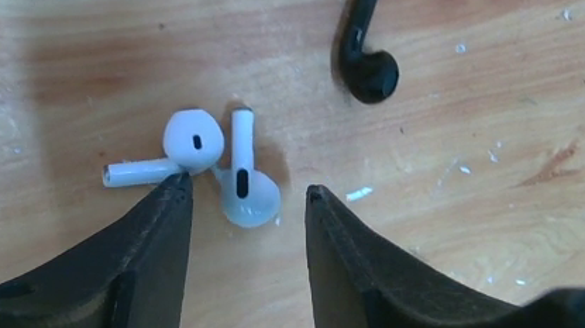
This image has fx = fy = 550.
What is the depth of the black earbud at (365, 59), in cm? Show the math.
True span ≈ 2.7 cm
Opposite edges: (352, 6), (377, 101)
Apparent span = √((377 - 352)² + (101 - 6)²) = 98 px
Distance = focal length · true span / apparent span = 550 · 2.7 / 98 = 15.2 cm
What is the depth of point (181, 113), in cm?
14.7
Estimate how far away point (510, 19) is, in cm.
16.9
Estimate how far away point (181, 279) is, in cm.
13.4
